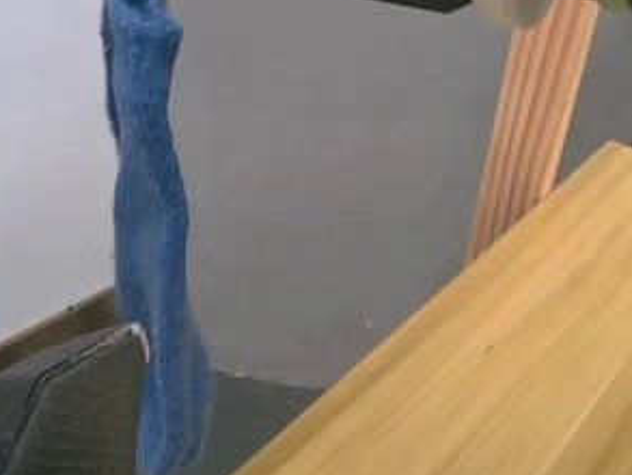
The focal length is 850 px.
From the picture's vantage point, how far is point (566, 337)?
0.418m

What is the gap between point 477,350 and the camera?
40.9 cm

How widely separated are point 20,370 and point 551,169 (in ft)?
1.531

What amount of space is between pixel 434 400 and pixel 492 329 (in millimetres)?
61

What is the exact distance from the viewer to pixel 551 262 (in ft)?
1.541

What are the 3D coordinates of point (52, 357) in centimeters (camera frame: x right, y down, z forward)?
(-2.8, 1.3, 9.3)

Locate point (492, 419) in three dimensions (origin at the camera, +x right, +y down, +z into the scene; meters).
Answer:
(0.079, 0.081, 0.372)

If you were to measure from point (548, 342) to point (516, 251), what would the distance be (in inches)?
2.99

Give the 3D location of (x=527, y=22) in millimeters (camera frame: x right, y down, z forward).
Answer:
(49, -49, 195)

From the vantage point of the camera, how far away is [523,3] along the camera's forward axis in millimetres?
190

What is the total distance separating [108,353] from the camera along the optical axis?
10.0 cm

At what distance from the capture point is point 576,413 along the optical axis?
0.376 metres

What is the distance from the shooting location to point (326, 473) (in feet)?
1.130

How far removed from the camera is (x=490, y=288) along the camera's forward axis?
0.450 metres

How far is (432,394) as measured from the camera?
38.3 cm
